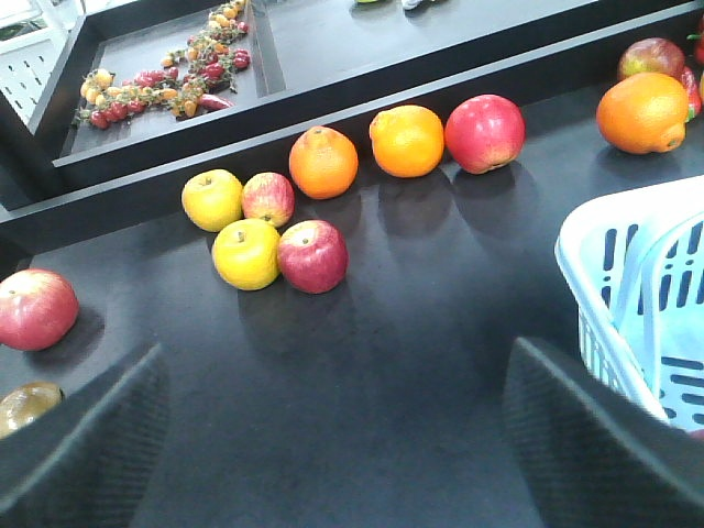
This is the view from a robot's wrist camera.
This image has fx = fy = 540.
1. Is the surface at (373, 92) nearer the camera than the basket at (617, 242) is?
no
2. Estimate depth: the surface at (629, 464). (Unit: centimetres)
roughly 7.7 centimetres
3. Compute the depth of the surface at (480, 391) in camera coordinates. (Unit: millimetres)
roughly 483 millimetres
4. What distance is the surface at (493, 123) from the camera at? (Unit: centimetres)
roughly 63.5 centimetres
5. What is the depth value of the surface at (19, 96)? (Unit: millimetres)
roughly 1334 millimetres
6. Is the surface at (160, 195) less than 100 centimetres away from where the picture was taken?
yes
